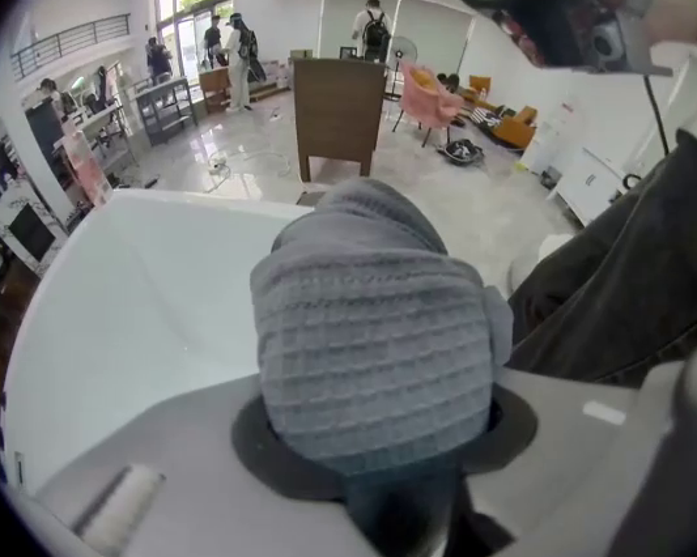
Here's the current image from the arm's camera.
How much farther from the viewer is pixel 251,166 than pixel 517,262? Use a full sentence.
The difference in camera distance, pixel 251,166 minus pixel 517,262, is 0.504 m.
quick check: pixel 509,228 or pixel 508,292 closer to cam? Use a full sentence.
Comparing pixel 509,228 and pixel 508,292, the smaller distance from the camera belongs to pixel 508,292.
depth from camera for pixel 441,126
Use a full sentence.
The camera is separated from pixel 441,126 by 1.653 m.
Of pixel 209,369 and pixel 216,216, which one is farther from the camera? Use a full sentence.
Between pixel 216,216 and pixel 209,369, the one lying at greater depth is pixel 209,369.
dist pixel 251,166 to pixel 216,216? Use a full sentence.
The real-world distance between pixel 251,166 and pixel 216,216 is approximately 1.460 m.
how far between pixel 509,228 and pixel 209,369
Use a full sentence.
The segment joining pixel 509,228 and pixel 209,369 has a length of 1.851 m.
